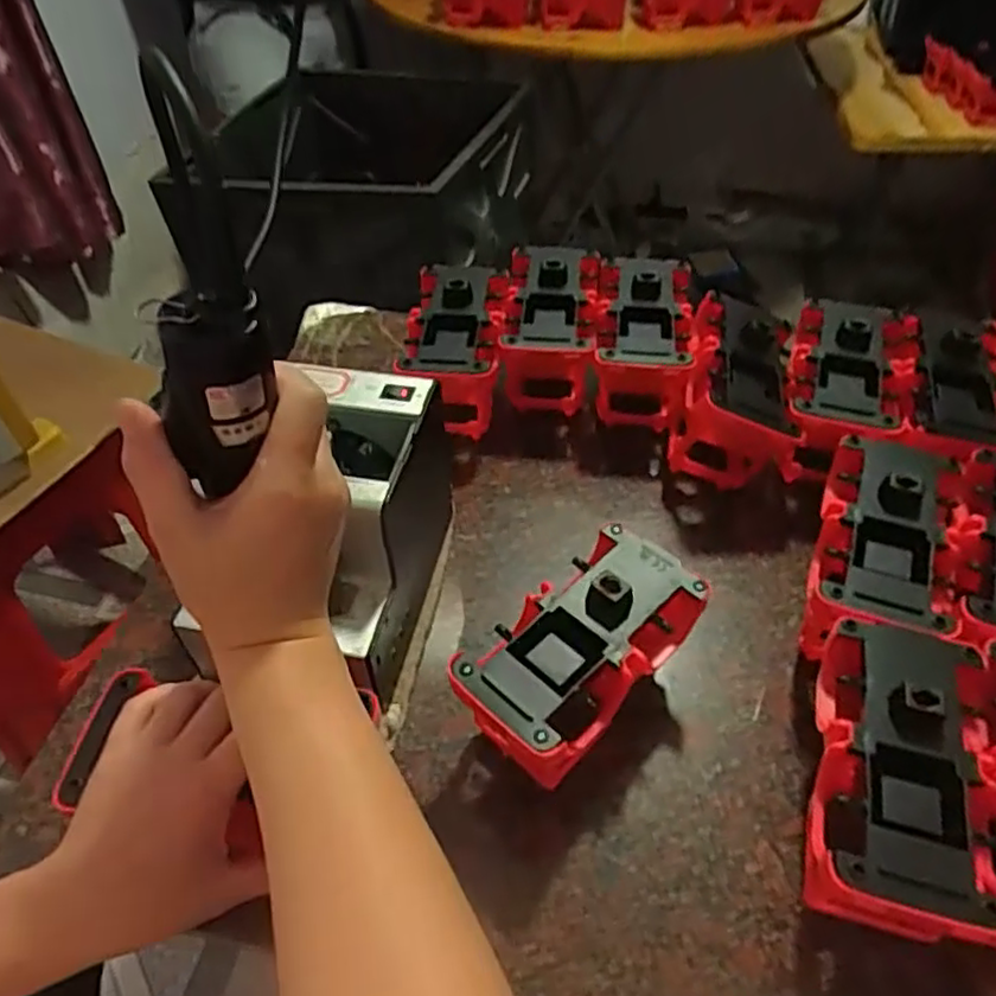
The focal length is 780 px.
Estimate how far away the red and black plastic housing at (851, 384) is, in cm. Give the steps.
Edges: (830, 300), (830, 449)
True size: about 11.6 cm
Apparent size = 449 - 300 = 149 px
Distance from the camera = focal length * true size / apparent size = 780 * 11.6 / 149 = 60.7 cm
